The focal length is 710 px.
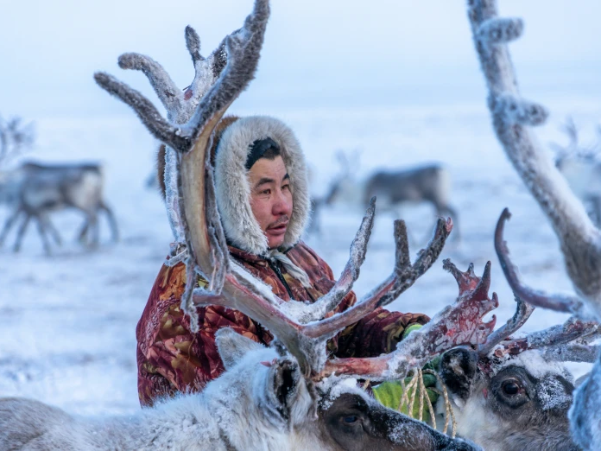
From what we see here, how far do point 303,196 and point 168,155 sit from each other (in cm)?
76

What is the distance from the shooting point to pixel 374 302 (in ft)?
6.94

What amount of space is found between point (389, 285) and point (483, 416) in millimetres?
794

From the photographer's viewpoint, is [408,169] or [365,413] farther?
[408,169]

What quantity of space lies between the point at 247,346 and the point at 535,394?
107 centimetres

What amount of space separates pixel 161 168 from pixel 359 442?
1.30 meters

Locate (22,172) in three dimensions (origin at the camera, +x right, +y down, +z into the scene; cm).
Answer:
(-517, -99, 1323)

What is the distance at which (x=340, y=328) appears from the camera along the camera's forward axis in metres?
2.11

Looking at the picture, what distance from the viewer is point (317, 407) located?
2.06 meters

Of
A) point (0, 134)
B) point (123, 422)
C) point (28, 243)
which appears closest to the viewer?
point (123, 422)

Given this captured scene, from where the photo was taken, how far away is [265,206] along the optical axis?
269 centimetres

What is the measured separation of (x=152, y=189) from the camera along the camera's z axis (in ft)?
59.0

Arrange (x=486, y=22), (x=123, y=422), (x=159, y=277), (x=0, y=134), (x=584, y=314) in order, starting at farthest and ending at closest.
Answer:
(x=0, y=134), (x=159, y=277), (x=123, y=422), (x=584, y=314), (x=486, y=22)

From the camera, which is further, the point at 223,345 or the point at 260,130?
the point at 260,130

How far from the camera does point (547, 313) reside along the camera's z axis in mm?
6076

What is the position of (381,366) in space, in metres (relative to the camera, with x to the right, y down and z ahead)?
(0.25, 0.44, 2.23)

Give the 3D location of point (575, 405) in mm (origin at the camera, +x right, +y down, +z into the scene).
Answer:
(726, 476, 1866)

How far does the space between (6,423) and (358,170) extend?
1918 centimetres

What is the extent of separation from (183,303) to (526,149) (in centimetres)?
95

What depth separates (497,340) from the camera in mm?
2555

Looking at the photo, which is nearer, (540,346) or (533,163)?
(533,163)

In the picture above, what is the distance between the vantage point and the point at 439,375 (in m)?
2.55

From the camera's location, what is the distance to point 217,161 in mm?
2581
